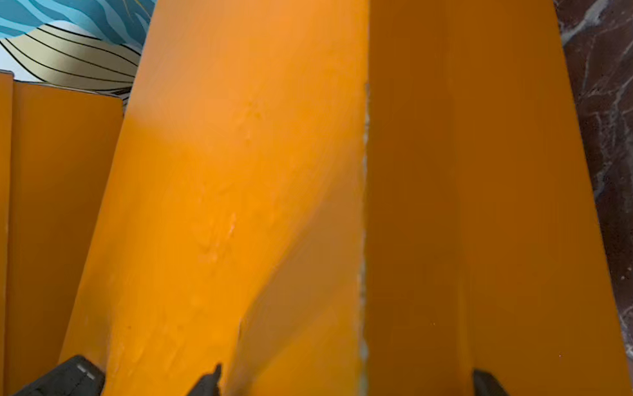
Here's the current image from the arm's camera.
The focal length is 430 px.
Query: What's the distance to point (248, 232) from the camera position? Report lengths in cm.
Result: about 11.8cm
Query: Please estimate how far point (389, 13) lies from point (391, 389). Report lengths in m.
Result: about 0.075m
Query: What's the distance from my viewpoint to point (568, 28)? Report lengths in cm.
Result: about 21.9cm
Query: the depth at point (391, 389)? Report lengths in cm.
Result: about 7.8cm
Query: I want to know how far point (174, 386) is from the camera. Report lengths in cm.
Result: about 13.3cm
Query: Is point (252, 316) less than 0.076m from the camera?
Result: no
